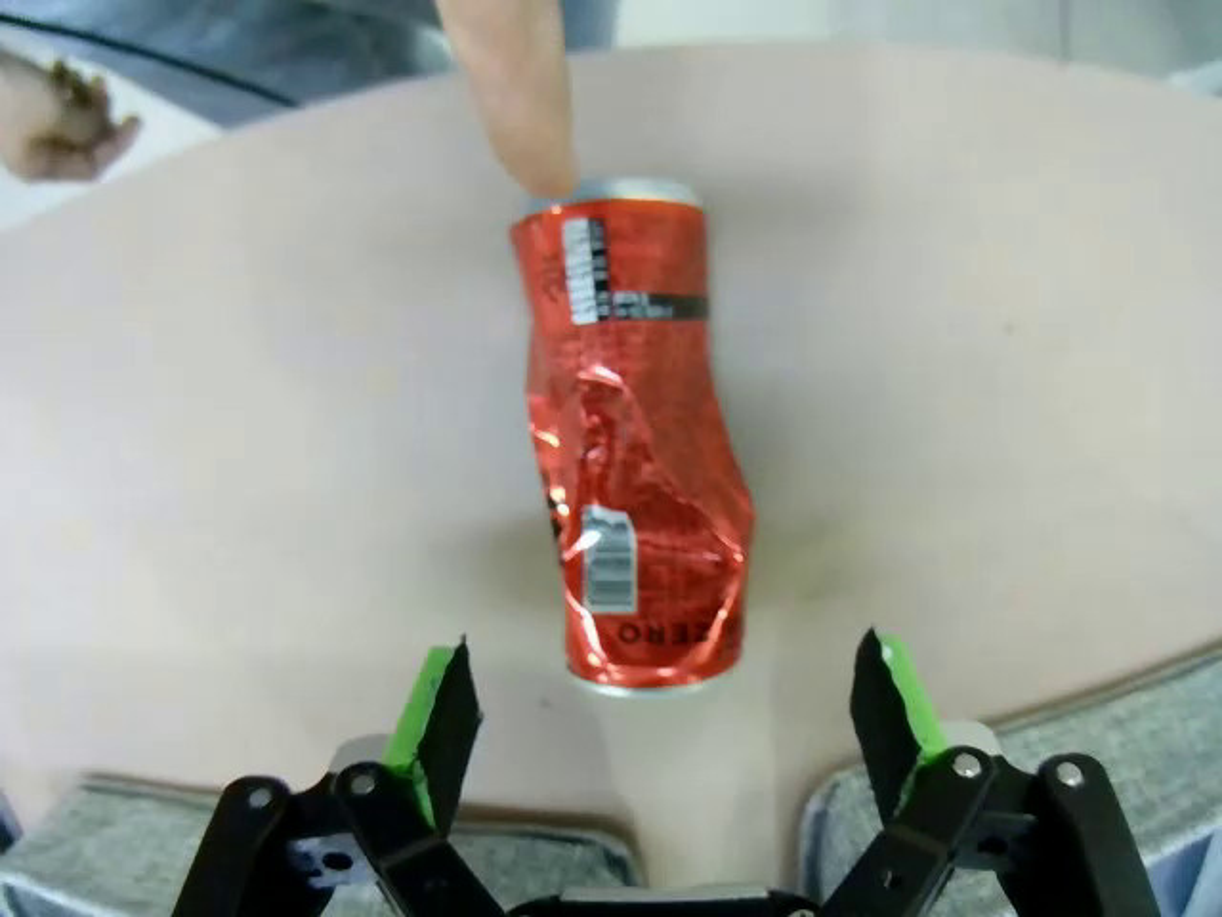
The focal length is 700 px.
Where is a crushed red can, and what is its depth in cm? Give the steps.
Position in the image: (646, 495)
Edges: (596, 184), (676, 686)
Apparent size = √((676 − 596)² + (686 − 184)²) = 508 px
Actual size ≈ 12.2 cm
Distance = focal length × actual size / apparent size = 700 × 12.2 / 508 = 16.8 cm
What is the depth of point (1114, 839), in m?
0.067
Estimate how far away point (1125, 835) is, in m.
0.067
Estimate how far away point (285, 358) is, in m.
0.207
